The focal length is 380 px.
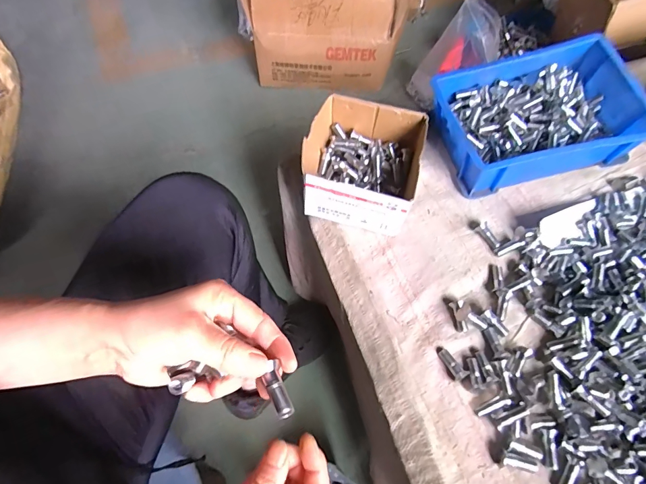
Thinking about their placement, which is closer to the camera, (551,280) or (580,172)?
(551,280)

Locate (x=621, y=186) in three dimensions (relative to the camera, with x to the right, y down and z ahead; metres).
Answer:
(0.426, -0.079, 0.548)

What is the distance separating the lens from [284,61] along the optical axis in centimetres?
100.6

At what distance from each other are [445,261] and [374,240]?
9.4cm

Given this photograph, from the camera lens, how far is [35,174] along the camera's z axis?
0.921 metres

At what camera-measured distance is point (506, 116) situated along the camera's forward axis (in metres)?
0.551

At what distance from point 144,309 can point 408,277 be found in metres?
0.323

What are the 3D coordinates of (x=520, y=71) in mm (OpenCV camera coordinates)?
(288, -248, 561)

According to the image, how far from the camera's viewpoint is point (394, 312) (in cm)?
45.6

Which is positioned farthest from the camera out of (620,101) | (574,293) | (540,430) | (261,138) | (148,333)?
(261,138)

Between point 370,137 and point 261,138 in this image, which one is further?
point 261,138

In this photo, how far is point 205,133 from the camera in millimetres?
1018

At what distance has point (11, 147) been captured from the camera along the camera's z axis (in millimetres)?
962

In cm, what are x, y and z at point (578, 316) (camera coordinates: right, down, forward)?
(28.7, 8.4, 43.2)

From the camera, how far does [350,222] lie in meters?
0.504

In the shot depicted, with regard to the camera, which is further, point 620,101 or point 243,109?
point 243,109

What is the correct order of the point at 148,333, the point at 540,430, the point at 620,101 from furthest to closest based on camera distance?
the point at 620,101
the point at 540,430
the point at 148,333

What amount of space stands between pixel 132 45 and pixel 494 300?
1481mm

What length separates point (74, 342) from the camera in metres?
0.245

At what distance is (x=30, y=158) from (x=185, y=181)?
2.625 feet

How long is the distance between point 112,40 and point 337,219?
4.263ft

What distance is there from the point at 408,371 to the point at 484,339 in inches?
3.91

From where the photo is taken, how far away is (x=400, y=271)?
48.5 centimetres
